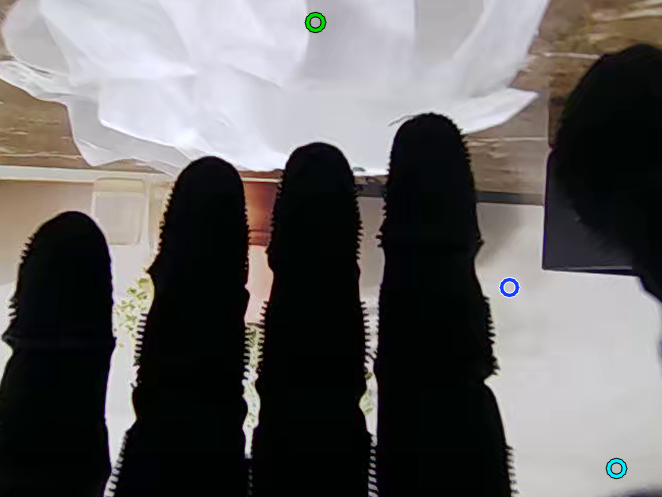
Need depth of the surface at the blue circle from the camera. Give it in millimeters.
Roughly 624mm
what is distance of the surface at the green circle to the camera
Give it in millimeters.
Roughly 156mm
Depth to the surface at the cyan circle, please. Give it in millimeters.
Roughly 607mm
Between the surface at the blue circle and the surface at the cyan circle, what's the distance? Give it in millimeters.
Roughly 217mm
